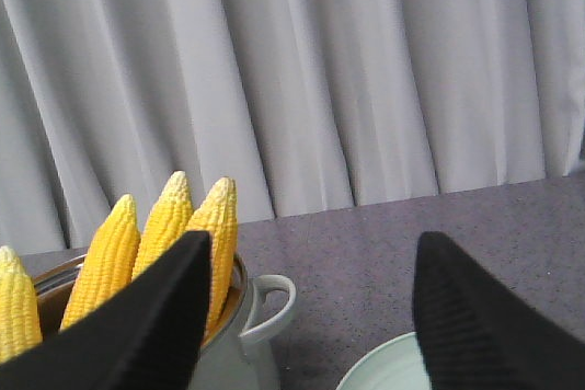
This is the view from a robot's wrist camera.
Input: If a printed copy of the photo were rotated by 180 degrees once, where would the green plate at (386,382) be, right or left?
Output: Left.
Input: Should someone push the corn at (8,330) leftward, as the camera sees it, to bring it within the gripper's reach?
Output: No.
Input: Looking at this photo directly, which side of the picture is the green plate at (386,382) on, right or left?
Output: Right.
